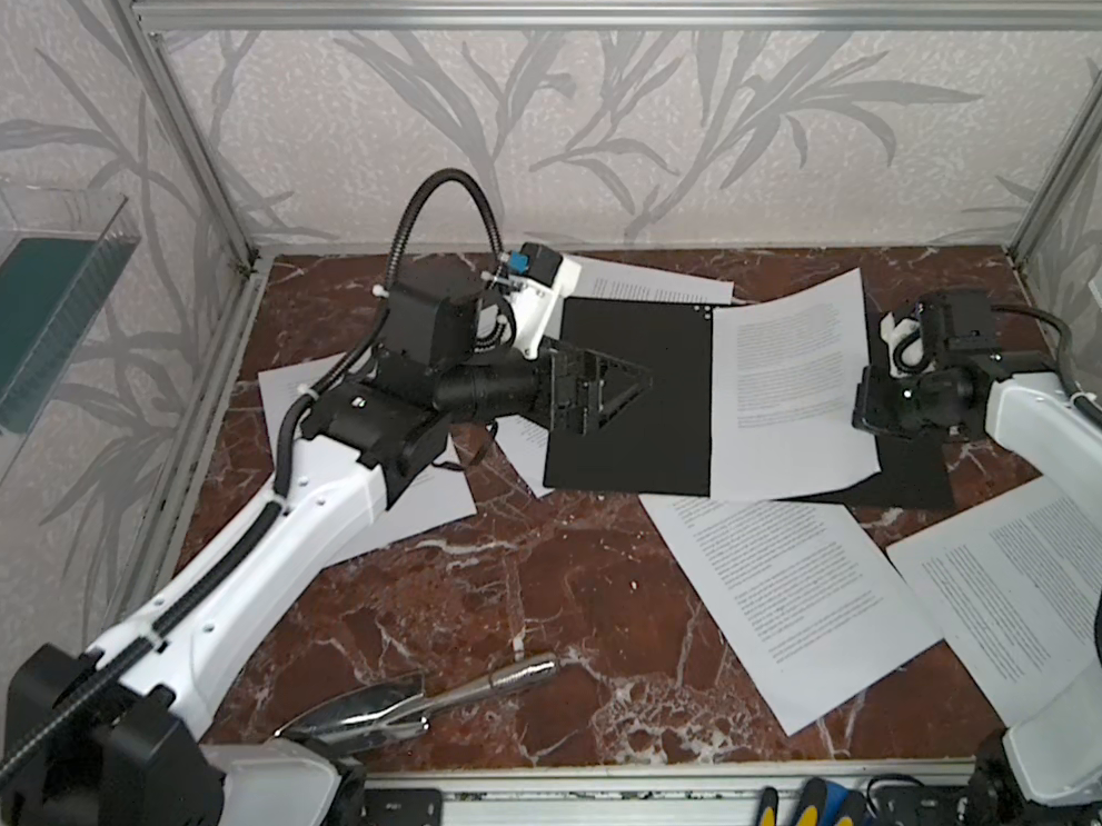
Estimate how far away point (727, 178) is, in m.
1.187
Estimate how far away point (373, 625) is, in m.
0.883
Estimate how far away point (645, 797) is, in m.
0.787
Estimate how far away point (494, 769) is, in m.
0.796
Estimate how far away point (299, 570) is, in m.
0.495
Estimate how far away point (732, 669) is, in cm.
85.4
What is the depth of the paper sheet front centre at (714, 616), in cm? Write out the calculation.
True size ≈ 29.4 cm
Edge pixels: (639, 496), (788, 737)
Size in pixels = √((788 - 639)² + (737 - 496)²) = 283 px
Focal length ≈ 820 px
Depth = focal length · true size / size in pixels = 820 · 29.4 / 283 = 85.2 cm
